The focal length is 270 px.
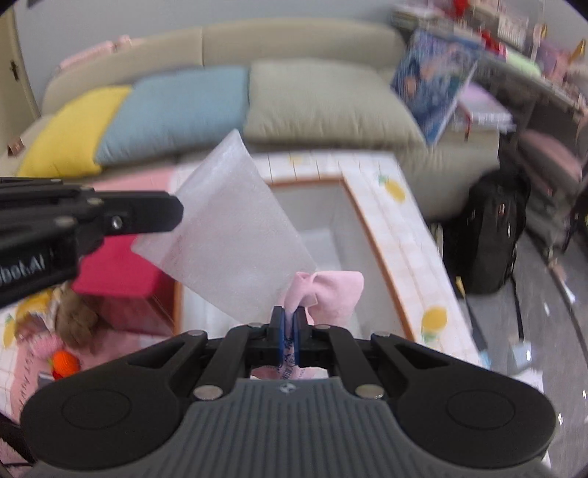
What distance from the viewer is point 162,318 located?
300mm

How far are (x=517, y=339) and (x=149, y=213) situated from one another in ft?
3.648

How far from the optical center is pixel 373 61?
1045 mm

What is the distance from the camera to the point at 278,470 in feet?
0.108

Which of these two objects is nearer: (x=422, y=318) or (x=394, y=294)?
(x=394, y=294)

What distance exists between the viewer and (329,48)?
39.56 inches

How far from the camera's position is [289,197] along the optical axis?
388 mm

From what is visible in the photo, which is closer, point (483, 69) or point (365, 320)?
point (365, 320)

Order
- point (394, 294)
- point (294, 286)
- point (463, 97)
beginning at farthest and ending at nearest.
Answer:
point (463, 97), point (394, 294), point (294, 286)

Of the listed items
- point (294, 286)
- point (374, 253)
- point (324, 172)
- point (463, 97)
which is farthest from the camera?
point (463, 97)

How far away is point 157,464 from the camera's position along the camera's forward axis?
0.032m

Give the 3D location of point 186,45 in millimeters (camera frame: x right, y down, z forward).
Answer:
(-463, -907, 931)

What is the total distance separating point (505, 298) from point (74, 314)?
1216mm

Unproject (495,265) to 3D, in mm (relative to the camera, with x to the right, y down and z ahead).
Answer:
(672, 60, 712)

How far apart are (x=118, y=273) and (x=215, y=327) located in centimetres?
13.4

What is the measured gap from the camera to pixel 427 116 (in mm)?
660

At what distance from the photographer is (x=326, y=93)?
0.597 m

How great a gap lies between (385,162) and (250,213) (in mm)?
538

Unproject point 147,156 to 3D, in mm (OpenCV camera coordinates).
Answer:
(-358, -230, 608)

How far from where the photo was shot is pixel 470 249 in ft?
2.320

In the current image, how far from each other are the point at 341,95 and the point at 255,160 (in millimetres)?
273

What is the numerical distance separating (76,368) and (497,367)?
1.078m

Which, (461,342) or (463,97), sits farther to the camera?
(463,97)
